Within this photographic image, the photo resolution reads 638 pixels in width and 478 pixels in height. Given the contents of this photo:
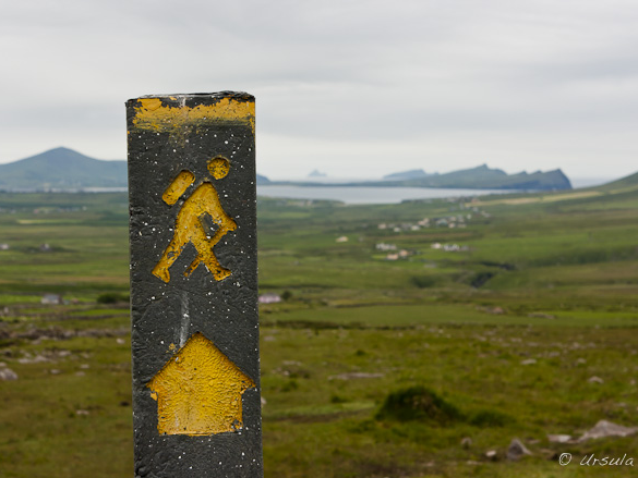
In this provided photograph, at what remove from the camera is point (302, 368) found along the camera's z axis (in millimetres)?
33951

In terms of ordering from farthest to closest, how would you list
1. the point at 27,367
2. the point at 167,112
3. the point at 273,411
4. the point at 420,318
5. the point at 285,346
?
the point at 420,318 → the point at 285,346 → the point at 27,367 → the point at 273,411 → the point at 167,112

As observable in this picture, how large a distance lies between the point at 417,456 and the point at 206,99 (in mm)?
16268

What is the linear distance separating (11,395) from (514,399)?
2131 cm

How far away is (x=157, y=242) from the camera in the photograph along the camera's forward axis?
11.9 feet

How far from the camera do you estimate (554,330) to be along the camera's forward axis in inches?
2125

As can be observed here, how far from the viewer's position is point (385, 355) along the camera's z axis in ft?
128

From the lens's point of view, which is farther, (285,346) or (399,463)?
(285,346)

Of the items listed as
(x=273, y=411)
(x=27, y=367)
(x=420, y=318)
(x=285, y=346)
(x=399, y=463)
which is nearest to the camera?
(x=399, y=463)

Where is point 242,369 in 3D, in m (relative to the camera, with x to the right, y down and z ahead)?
(-0.47, 0.80, 3.68)

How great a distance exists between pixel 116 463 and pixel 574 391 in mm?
18173

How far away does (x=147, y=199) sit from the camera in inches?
142

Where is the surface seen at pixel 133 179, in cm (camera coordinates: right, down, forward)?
(-112, -36, 362)

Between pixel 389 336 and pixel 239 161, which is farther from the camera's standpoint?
pixel 389 336

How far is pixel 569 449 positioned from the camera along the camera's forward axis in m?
16.8

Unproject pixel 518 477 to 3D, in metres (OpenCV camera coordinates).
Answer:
(4.67, 5.59, 13.96)

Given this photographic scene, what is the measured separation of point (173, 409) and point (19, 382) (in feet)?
94.4

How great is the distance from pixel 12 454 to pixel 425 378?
1847 cm

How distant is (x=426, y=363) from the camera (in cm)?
3546

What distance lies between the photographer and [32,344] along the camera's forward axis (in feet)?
143

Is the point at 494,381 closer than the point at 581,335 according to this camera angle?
Yes

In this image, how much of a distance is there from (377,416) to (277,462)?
5.14 metres

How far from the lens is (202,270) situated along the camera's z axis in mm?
3624
